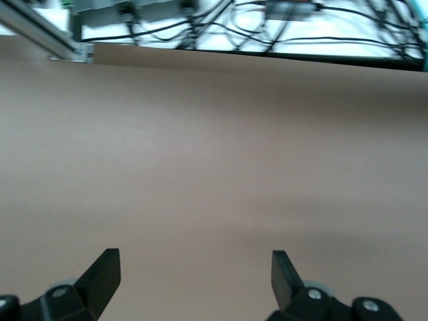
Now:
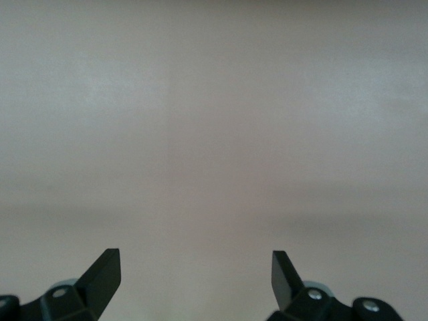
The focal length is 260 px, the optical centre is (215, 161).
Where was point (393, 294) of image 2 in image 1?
out of view
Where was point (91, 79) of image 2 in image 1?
[180, 190]
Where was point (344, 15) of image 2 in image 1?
out of view
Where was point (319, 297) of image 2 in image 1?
on the gripper
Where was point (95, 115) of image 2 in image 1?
[180, 228]
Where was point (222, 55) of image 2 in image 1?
[326, 174]
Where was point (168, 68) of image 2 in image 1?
[266, 184]
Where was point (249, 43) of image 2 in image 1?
[356, 163]
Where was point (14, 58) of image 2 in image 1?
[102, 163]
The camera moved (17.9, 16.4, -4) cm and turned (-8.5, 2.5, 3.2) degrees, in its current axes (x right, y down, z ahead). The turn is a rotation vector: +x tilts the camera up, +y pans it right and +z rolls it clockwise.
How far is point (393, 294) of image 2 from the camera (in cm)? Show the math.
Same point in image 1: out of view, so can't triangulate
Estimated depth ≈ 61.5 cm
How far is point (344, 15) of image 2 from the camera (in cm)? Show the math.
Same point in image 1: out of view, so can't triangulate
Estimated depth ≈ 53.4 cm
